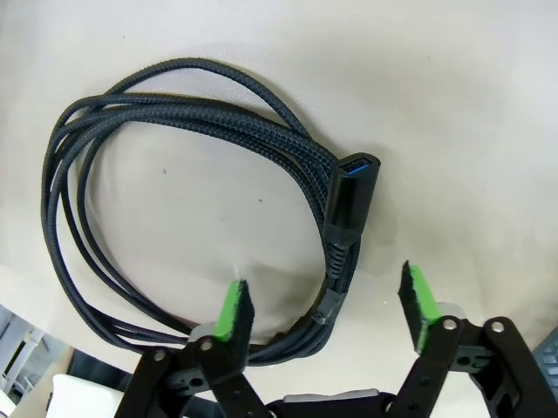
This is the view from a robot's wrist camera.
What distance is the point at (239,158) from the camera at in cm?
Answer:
It's 13.2 cm away.
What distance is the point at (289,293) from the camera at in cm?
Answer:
It's 17.0 cm away.
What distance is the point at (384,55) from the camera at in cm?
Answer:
It's 10.5 cm away.
